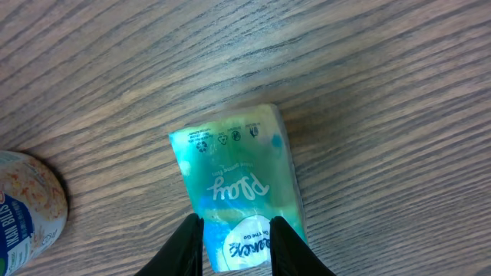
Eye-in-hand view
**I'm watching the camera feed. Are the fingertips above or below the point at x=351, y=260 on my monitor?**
above

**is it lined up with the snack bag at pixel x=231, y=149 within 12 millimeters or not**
no

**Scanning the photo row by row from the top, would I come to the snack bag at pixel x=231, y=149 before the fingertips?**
yes

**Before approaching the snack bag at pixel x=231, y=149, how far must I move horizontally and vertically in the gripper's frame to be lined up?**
left by 4 millimeters, up by 27 millimeters

